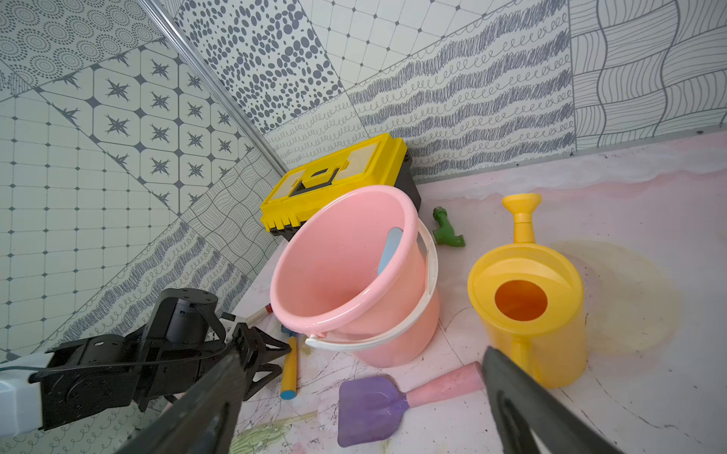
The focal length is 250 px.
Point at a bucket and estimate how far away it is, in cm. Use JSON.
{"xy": [362, 311], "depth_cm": 24.6}
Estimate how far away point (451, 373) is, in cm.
31.0
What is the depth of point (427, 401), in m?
0.318
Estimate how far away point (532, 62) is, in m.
0.426
